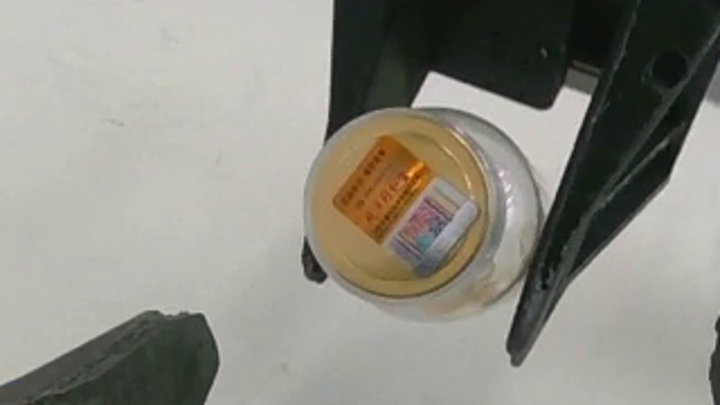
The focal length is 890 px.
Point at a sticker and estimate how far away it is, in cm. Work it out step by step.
Location: (390, 178)
Endpoints: (354, 223), (411, 154)
Size in the image = sqrt((411 - 354)^2 + (223 - 154)^2) = 89 px
Actual size ≈ 1.8 cm
Depth = focal length * actual size / size in the image = 890 * 1.8 / 89 = 18.0 cm
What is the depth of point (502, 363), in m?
0.44
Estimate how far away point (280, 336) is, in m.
0.43
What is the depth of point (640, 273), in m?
0.51
